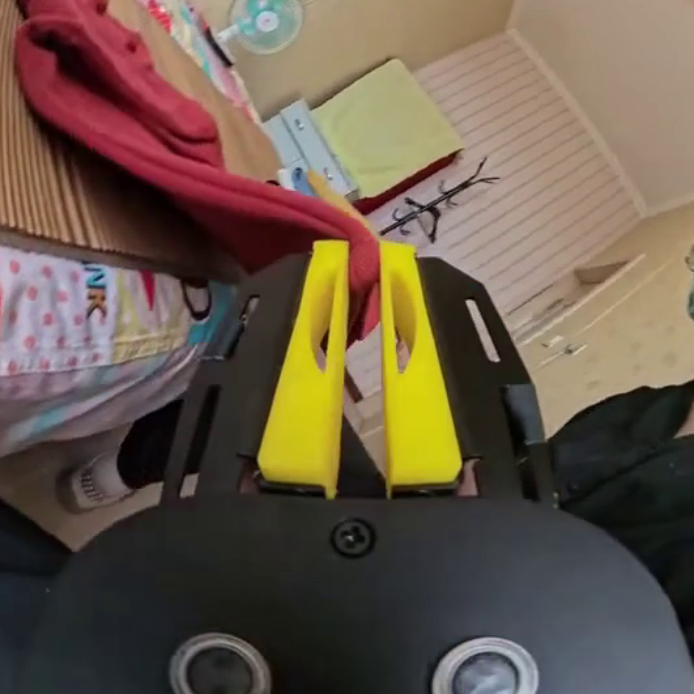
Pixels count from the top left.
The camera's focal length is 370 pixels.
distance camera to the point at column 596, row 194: 2.11 m
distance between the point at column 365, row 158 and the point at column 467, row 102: 0.93 m
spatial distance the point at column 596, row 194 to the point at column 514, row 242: 0.77 m
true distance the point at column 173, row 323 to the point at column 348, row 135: 2.23 m
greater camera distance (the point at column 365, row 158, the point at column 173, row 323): the point at column 365, row 158
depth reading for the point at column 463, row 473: 0.07 m
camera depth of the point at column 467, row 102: 2.14 m
